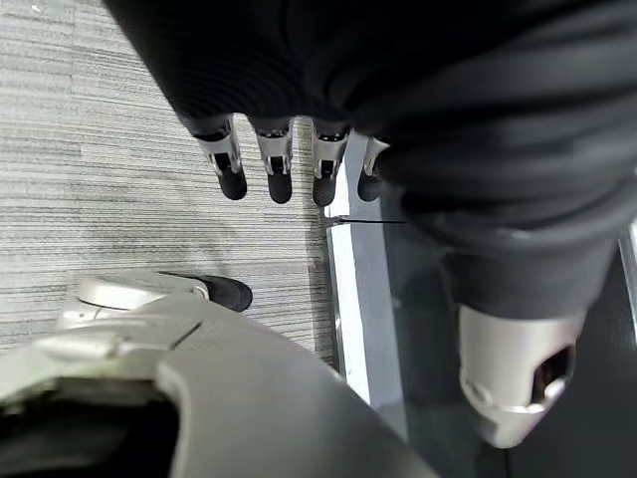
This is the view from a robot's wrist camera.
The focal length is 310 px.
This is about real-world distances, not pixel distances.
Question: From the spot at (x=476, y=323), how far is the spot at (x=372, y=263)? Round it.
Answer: 19 inches

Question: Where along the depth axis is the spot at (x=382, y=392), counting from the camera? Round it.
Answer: 21 inches

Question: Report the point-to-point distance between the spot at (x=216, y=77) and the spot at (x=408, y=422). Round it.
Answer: 23 inches

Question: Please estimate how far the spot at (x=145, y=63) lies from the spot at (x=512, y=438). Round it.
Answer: 5 inches

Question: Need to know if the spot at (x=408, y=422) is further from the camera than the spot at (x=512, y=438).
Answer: yep

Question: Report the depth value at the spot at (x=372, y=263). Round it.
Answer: 21 inches

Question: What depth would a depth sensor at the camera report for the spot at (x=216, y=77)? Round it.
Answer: 3 inches

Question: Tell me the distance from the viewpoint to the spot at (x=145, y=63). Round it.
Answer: 3 inches

